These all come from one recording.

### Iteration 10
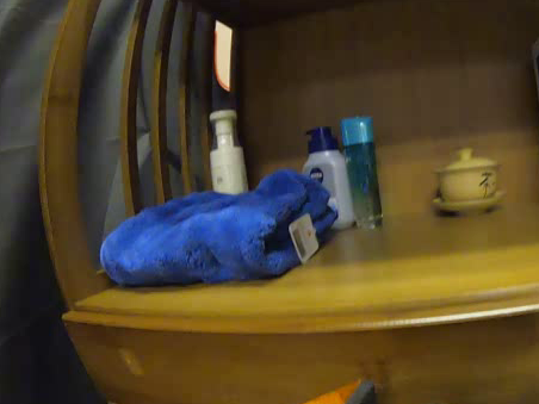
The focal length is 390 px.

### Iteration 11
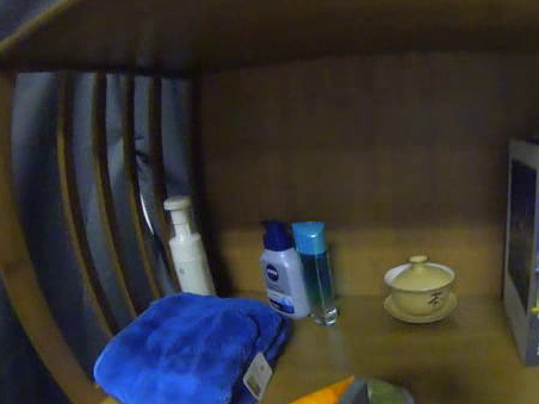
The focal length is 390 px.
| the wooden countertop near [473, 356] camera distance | 334mm |
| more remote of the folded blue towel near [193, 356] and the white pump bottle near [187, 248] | the white pump bottle |
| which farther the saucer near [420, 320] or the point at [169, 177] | the point at [169, 177] |
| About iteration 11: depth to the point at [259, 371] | 367mm |
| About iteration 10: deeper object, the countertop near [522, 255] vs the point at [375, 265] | the point at [375, 265] |
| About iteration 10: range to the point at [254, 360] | 217mm |
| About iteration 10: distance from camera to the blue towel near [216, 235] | 274mm |
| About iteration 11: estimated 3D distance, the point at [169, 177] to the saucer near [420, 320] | 385mm |
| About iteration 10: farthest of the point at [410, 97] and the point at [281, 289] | the point at [410, 97] |
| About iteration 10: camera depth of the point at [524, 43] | 433mm |
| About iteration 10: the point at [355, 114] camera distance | 544mm |
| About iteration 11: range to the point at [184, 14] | 290mm |
